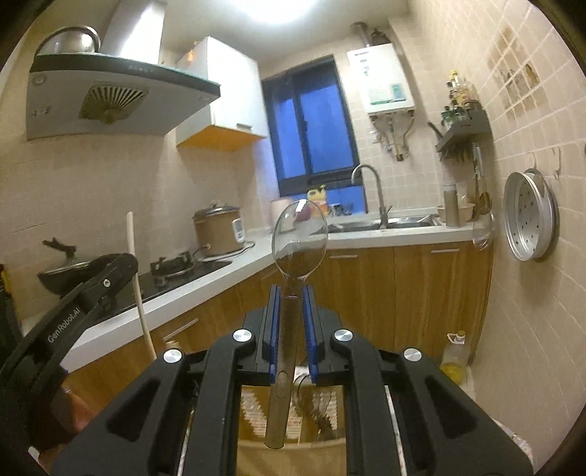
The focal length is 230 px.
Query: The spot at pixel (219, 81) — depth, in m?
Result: Estimated at 1.050 m.
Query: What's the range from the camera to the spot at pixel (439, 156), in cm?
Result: It's about 108.7 cm away.
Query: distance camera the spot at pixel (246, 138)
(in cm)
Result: Maybe 140.3 cm.
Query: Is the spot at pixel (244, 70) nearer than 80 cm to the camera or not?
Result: No
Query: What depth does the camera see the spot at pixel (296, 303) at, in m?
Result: It's about 0.117 m away.
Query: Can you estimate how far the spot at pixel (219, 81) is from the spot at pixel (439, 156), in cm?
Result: Somewhere around 138.8 cm.
